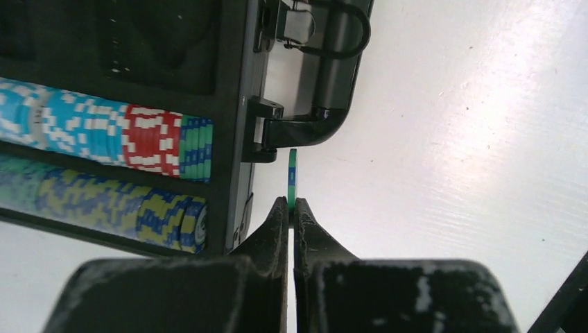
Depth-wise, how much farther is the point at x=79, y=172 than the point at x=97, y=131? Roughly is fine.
Roughly 3 centimetres
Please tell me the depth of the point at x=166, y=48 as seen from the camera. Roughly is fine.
Roughly 17 centimetres
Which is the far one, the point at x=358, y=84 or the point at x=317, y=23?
The point at x=358, y=84
